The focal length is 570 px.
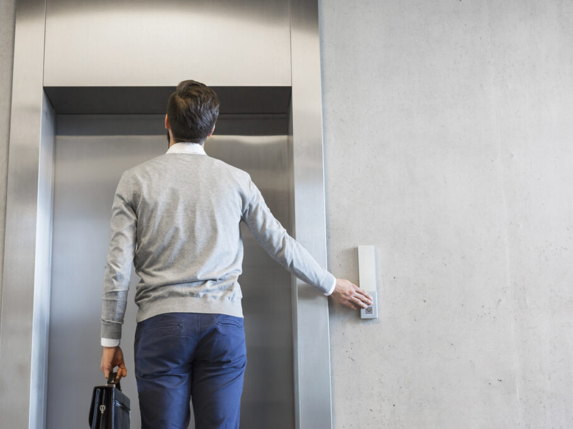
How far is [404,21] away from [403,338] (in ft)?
4.21

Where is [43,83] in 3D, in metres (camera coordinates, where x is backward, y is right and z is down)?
(-2.17, -0.93, -0.50)

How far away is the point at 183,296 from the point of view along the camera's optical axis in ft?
5.10

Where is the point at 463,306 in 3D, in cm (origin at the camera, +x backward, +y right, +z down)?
(-219, 69, 36)

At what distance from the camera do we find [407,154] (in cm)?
226

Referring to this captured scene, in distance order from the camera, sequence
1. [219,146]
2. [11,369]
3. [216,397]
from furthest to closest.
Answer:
[219,146]
[11,369]
[216,397]

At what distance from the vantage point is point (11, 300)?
205 centimetres

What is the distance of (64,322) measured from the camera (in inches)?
89.3

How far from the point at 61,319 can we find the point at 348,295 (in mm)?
1142

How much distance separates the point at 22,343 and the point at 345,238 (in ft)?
4.05

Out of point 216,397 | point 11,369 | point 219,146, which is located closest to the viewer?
point 216,397

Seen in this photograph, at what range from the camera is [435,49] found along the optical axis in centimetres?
233

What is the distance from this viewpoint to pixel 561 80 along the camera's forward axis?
2.36 metres

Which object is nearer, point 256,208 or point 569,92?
point 256,208

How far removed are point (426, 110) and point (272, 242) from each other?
3.02 feet

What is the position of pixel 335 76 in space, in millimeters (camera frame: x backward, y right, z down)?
(-2287, 198, -555)

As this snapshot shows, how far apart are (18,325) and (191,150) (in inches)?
37.6

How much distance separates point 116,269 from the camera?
1612mm

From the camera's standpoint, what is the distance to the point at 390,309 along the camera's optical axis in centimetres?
217

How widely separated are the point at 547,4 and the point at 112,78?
1832 millimetres

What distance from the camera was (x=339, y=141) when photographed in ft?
7.38

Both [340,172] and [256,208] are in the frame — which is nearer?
[256,208]
